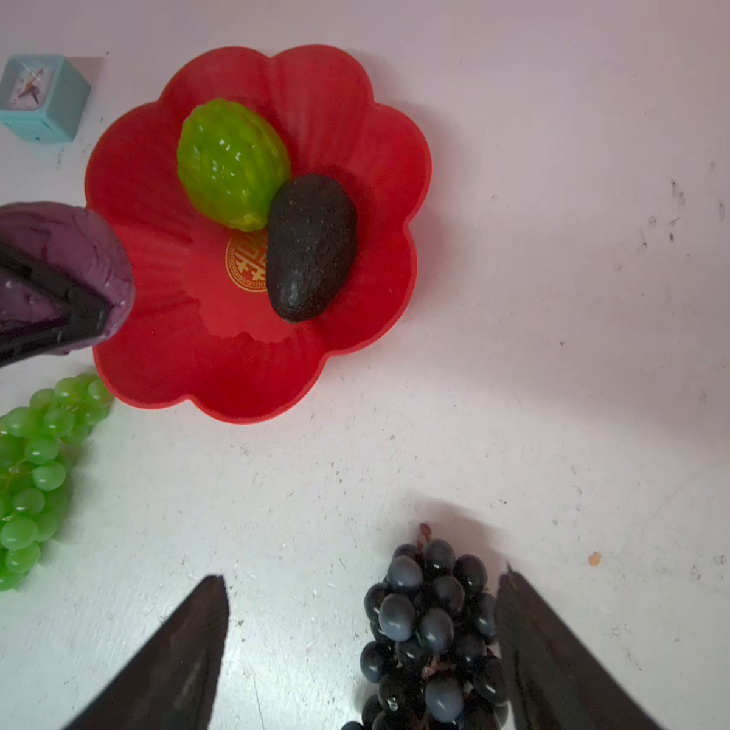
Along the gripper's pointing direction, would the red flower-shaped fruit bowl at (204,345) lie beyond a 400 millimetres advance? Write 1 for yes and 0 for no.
0

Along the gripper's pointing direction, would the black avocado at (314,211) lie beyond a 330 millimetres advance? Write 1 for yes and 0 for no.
0

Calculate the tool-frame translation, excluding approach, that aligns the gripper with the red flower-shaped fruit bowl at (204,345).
12 centimetres left; 3 centimetres down

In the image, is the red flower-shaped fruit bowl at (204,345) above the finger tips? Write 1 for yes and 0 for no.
1

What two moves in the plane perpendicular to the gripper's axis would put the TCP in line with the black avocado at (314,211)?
4 centimetres left; 5 centimetres up

